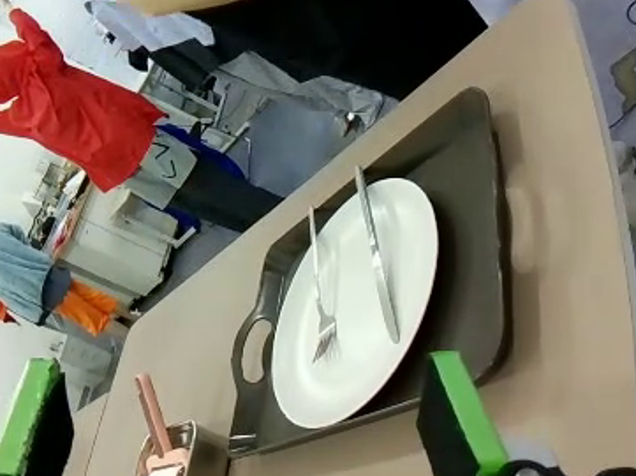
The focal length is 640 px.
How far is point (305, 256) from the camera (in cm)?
72.6
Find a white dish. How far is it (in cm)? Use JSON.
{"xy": [321, 392], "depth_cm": 58.3}
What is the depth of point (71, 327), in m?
4.333
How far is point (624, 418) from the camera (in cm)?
31.5
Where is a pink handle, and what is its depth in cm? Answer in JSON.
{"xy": [161, 443], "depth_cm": 75.8}
